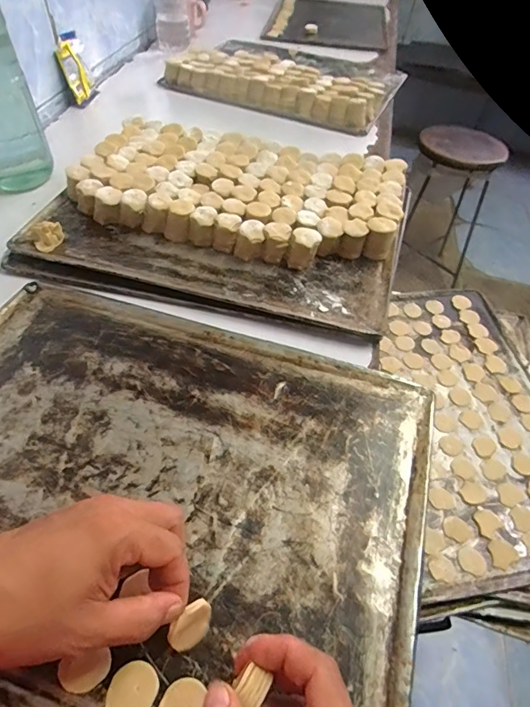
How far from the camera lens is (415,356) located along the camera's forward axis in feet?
2.210

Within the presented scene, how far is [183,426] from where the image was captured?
394 mm

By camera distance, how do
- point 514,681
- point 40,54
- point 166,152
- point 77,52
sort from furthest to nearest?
1. point 514,681
2. point 77,52
3. point 40,54
4. point 166,152

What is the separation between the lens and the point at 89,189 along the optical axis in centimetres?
55.2

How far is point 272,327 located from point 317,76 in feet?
2.289

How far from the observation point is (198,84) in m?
0.879

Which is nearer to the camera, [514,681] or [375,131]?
[375,131]

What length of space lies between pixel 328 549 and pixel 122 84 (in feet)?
3.239

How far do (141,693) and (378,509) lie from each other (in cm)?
20.7

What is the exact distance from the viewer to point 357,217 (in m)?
0.539

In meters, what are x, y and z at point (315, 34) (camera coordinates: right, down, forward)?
(0.139, -0.880, 1.198)

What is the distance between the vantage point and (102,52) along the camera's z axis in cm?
94.0

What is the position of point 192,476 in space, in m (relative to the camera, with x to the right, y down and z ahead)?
(-0.062, 0.104, 0.362)

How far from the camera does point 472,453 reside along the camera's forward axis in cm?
57.3

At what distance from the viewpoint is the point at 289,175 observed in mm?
598

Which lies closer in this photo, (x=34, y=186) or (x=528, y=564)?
(x=528, y=564)

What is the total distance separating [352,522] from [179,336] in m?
0.253

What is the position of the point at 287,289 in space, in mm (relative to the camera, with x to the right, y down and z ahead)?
(26, -74, 505)

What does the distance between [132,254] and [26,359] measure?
0.582 feet

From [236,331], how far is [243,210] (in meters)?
0.175

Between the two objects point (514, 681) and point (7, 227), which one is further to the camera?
point (514, 681)

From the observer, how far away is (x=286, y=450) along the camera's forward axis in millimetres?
383

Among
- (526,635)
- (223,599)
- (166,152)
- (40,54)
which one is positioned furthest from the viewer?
(40,54)
